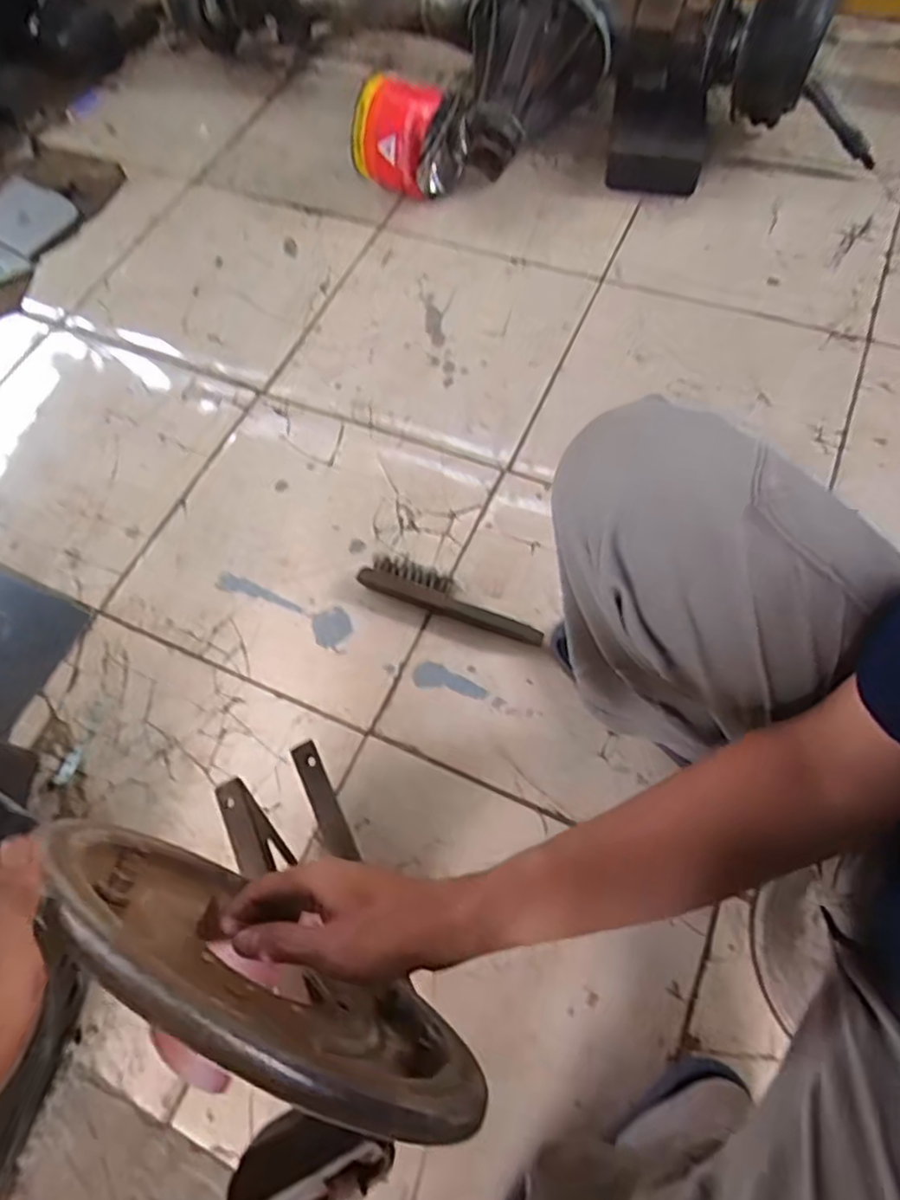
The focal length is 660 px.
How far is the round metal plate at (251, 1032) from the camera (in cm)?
38.2
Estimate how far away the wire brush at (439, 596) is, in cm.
82.2
